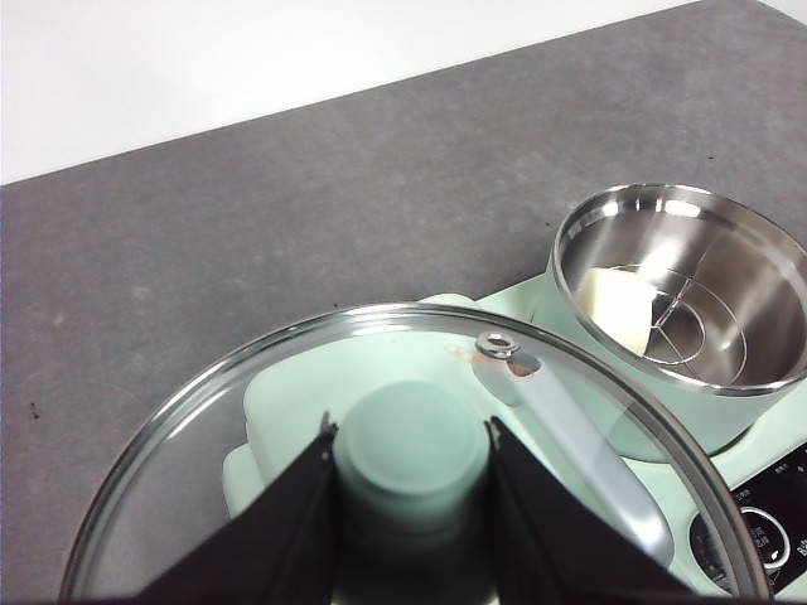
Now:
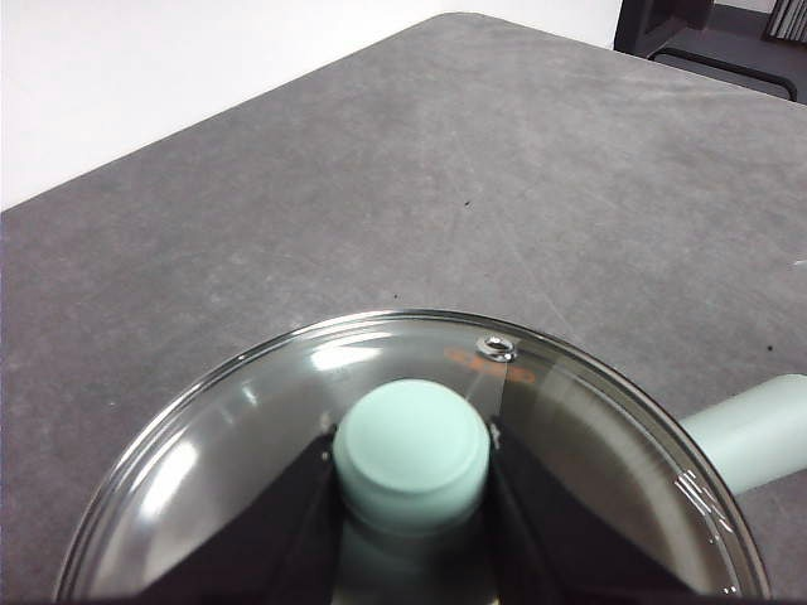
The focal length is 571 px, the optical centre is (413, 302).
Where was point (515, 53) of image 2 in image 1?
[781, 46]
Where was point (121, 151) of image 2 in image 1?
[461, 60]
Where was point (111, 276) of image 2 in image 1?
[456, 145]
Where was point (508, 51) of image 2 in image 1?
[776, 42]
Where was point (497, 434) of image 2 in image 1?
on the gripper
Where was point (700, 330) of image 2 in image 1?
out of view
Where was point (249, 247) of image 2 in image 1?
[545, 149]
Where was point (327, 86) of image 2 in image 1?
[615, 40]
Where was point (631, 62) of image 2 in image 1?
out of view
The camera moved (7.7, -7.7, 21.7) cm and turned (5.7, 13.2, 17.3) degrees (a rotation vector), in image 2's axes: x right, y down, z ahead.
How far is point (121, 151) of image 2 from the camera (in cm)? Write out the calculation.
In image 1: (461, 60)
Lens distortion: small
Without the rotation = (461, 60) rotated by (-5.7, -13.2, -17.3) degrees = (266, 136)
Disparity in x = 266 − 121 = 145 px
Pixels from centre = 266 − 413 = -147 px
Depth = (focal length × move right − pixels from centre × move ahead) / disparity = (571 × 7.7 − (-147) × 21.7) / 145 = (4396.7 − (-3189.9)) / 145 = 7586.6 / 145 = 52.3 cm
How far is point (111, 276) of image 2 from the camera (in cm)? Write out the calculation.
In image 1: (456, 145)
Lens distortion: small
Without the rotation = (456, 145) rotated by (-5.7, -13.2, -17.3) degrees = (286, 216)
Disparity in x = 286 − 111 = 175 px
Pixels from centre = 286 − 413 = -127 px
Depth = (focal length × move right − pixels from centre × move ahead) / disparity = (571 × 7.7 − (-127) × 21.7) / 175 = (4396.7 − (-2755.9)) / 175 = 7152.6 / 175 = 40.9 cm
